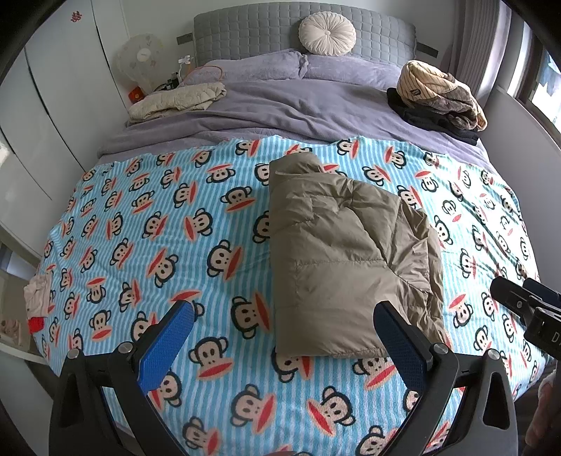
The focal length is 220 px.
Estimate, in the real 3D scene, the distance from the point at [331, 393] to the monkey-print blanket seen at [158, 225]. Report lengths in cm. Reply in plain English.
roughly 51.5 centimeters
Is a folded khaki puffer jacket in the frame?
yes
Is it the point at [221, 329] or the point at [201, 151] that's closer to the camera? Reply in plain English.
The point at [221, 329] is closest.
What distance is there between the point at [264, 222] and the point at [446, 260]? Report lengths in cm. Reply in plain English.
They're about 42.9 centimeters apart.
